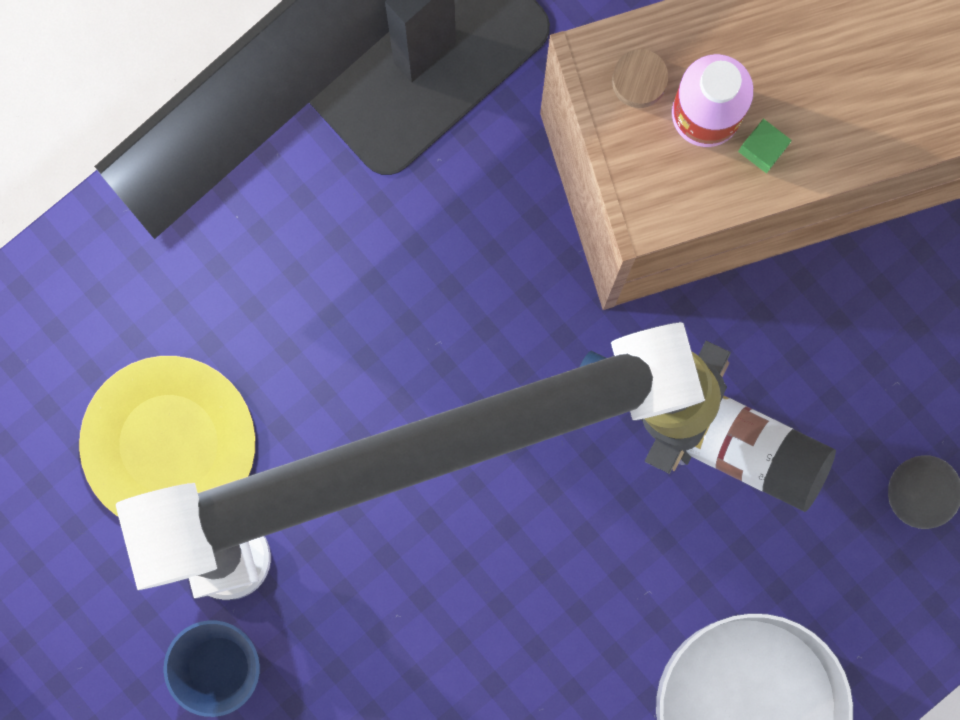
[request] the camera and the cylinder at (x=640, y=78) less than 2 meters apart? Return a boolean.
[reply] false
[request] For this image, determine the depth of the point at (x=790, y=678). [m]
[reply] 2.69 meters
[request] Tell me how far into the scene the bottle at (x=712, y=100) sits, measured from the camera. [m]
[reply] 2.24 meters
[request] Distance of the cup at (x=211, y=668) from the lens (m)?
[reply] 2.69 meters
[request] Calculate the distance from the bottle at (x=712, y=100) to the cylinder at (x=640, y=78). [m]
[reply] 0.12 meters
